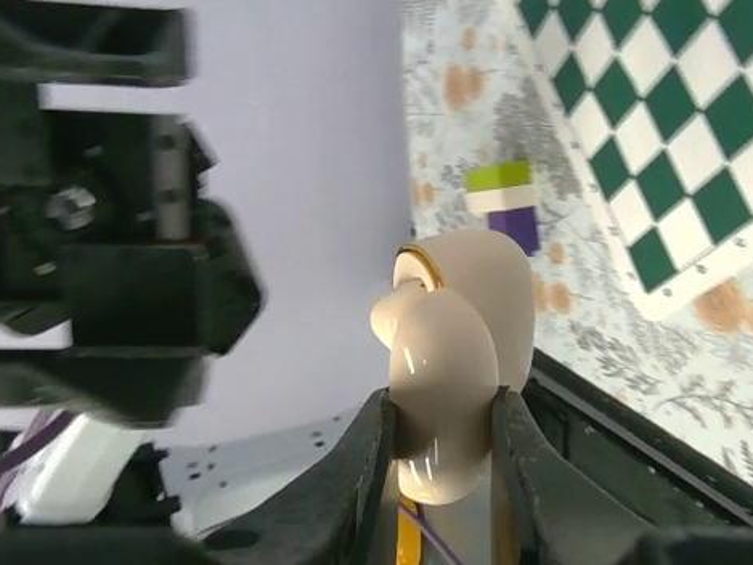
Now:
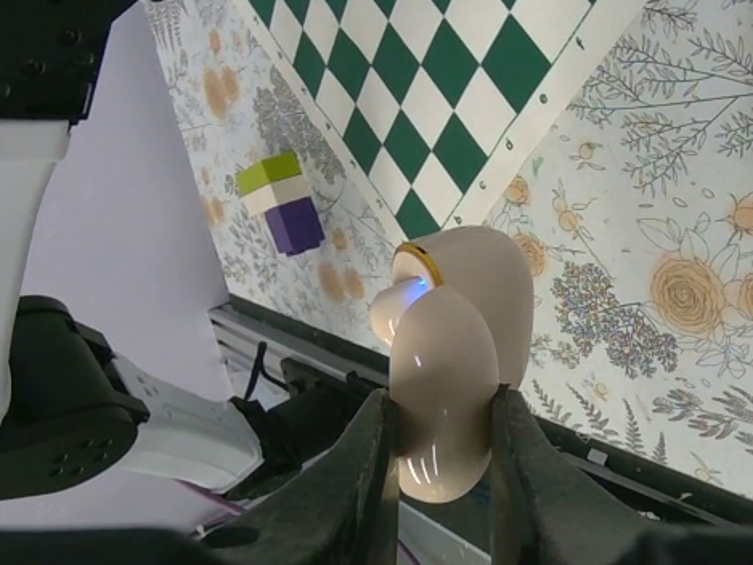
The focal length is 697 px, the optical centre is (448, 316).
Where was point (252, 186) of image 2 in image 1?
[481, 187]
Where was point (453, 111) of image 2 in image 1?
[727, 164]
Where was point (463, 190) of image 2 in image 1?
[715, 241]
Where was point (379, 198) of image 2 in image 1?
[614, 226]
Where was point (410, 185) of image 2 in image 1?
[653, 222]
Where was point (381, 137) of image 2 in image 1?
[634, 169]
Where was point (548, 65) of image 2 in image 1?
out of view
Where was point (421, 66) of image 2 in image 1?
[701, 112]
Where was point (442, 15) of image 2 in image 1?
[741, 68]
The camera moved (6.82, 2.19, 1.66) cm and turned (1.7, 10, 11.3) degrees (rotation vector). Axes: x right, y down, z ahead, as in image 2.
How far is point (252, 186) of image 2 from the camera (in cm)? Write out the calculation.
Match in image 1: (481, 187)
Lens distortion: small
With the camera's turn undone = (481, 187) rotated by (-1.7, -10, -11.3) degrees = (336, 215)
Disparity in x = 336 − 252 = 84 px
Pixels from centre = 336 − 448 = -112 px
Depth = (focal length × move right − pixels from centre × move ahead) ÷ disparity = (697 × 6.82 − (-112) × 1.66) ÷ 84 = (4753.54 − (-185.92)) ÷ 84 = 4939.46 ÷ 84 = 58.8 cm
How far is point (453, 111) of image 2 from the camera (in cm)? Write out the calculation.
Match in image 1: (727, 164)
Lens distortion: small
With the camera's turn undone = (727, 164) rotated by (-1.7, -10, -11.3) degrees = (563, 155)
Disparity in x = 563 − 453 = 110 px
Pixels from centre = 563 − 448 = 115 px
Depth = (focal length × move right − pixels from centre × move ahead) ÷ disparity = (697 × 6.82 − 115 × 1.66) ÷ 110 = (4753.54 − 190.9) ÷ 110 = 4562.64 ÷ 110 = 41.5 cm
